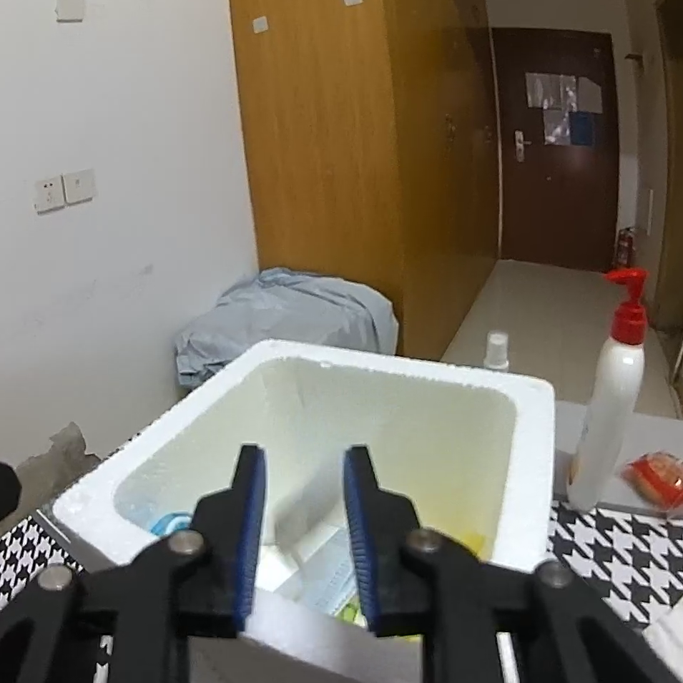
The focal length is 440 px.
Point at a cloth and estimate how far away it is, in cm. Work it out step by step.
Location: (280, 302)
Opposite edges: (177, 337), (389, 301)
Span in pixels = sqrt((389 - 177)^2 + (337 - 301)^2) = 215 px
True span: about 68.7 cm
Depth = focal length * true span / span in pixels = 440 * 68.7 / 215 = 140.6 cm
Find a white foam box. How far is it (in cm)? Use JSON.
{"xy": [455, 438], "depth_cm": 22.0}
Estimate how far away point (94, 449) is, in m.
1.161
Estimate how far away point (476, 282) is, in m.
2.645
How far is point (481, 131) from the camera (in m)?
2.416
